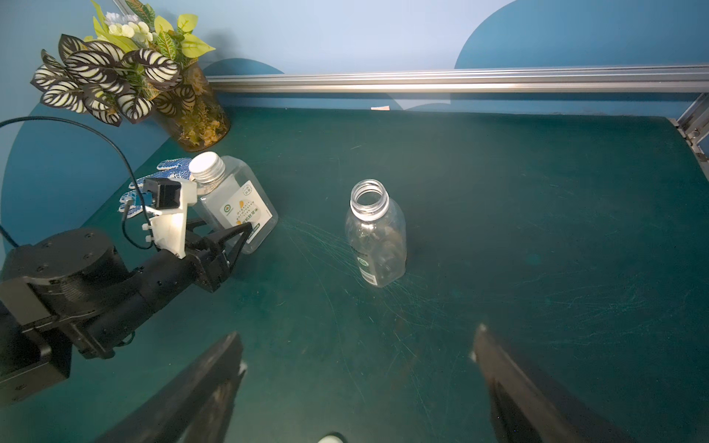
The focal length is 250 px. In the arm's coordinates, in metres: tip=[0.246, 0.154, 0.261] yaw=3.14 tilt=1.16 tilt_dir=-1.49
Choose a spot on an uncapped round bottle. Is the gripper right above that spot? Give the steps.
Uncapped round bottle: at (376, 237)
Where the gripper would land: (395, 403)
Error right in the image ≈ 0.000 m
Error up in the image ≈ 0.128 m
Image right, in the arm's axes = (cos(yaw), sin(yaw)) = (cos(3.14), sin(3.14)) = (-1.000, 0.002)
Image up, in the arm's axes = (-sin(yaw), cos(yaw)) = (-0.002, -1.000)
Move = error right × image right + error up × image up = 0.000 × (-1.000, 0.002) + 0.128 × (-0.002, -1.000) = (0.000, -0.128) m
Target = tip + move = (0.246, 0.154) + (0.000, -0.128) = (0.246, 0.026) m
Length of the move = √(0.000² + (-0.128)²) = 0.128 m
Lined up (within 0.02 m)? 0.128 ≥ 0.02, so no
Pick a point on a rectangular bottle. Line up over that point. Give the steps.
Rectangular bottle: at (237, 206)
Where the gripper would land: (395, 403)
Error right in the image ≈ -0.209 m
Error up in the image ≈ 0.220 m
Image right, in the arm's axes = (cos(yaw), sin(yaw)) = (cos(3.14), sin(3.14)) = (-1.000, 0.002)
Image up, in the arm's axes = (-sin(yaw), cos(yaw)) = (-0.002, -1.000)
Move = error right × image right + error up × image up = -0.209 × (-1.000, 0.002) + 0.220 × (-0.002, -1.000) = (0.209, -0.220) m
Target = tip + move = (0.246, 0.154) + (0.209, -0.220) = (0.455, -0.066) m
Length of the move = √(0.209² + (-0.220)²) = 0.303 m
Lined up before the move (within 0.02 m)? 0.303 ≥ 0.02, so no
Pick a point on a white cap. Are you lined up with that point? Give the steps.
White cap: at (206, 165)
Where the gripper would land: (395, 403)
Error right in the image ≈ -0.220 m
Error up in the image ≈ 0.232 m
Image right, in the arm's axes = (cos(yaw), sin(yaw)) = (cos(3.14), sin(3.14)) = (-1.000, 0.002)
Image up, in the arm's axes = (-sin(yaw), cos(yaw)) = (-0.002, -1.000)
Move = error right × image right + error up × image up = -0.220 × (-1.000, 0.002) + 0.232 × (-0.002, -1.000) = (0.220, -0.232) m
Target = tip + move = (0.246, 0.154) + (0.220, -0.232) = (0.466, -0.078) m
Length of the move = √(0.220² + (-0.232)²) = 0.320 m
Lined up (within 0.02 m)? 0.320 ≥ 0.02, so no
